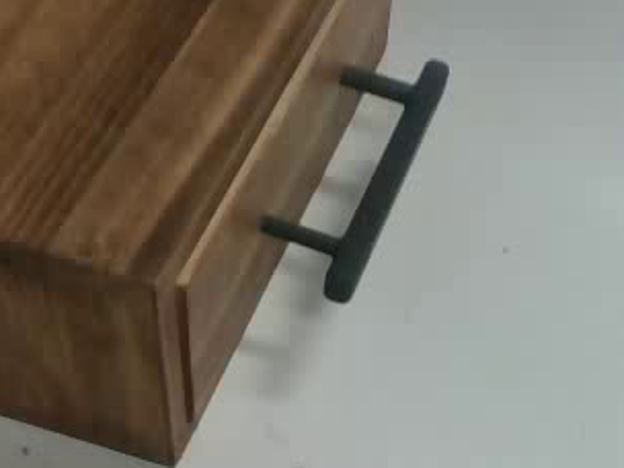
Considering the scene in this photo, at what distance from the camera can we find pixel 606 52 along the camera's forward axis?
0.839m

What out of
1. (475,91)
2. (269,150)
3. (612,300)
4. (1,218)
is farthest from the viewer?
(475,91)

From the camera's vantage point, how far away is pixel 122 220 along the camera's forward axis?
53.3 centimetres

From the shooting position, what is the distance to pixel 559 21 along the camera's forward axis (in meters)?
0.859

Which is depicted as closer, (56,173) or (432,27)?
(56,173)

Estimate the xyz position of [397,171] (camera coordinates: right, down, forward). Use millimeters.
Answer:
(46, -34, 676)

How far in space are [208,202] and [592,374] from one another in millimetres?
239

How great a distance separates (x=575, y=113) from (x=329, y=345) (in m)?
0.250

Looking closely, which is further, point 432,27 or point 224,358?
point 432,27

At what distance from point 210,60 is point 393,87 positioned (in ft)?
0.467

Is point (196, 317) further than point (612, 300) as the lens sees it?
No

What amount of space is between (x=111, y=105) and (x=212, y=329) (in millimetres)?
113

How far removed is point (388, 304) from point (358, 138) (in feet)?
0.447

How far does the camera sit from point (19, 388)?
0.601 metres

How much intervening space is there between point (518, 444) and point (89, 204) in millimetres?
248

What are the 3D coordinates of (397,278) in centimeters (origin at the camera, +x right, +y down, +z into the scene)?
(4.8, 2.5, 69.6)

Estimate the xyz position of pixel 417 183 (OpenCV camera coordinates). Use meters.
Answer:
(0.064, -0.030, 0.748)

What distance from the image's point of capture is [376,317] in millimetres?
677

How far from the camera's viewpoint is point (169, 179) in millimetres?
551

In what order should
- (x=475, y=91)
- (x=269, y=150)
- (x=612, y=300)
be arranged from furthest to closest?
(x=475, y=91)
(x=612, y=300)
(x=269, y=150)

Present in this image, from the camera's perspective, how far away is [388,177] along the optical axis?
66.9cm

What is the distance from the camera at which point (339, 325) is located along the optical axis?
0.671 metres

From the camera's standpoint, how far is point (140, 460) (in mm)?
609
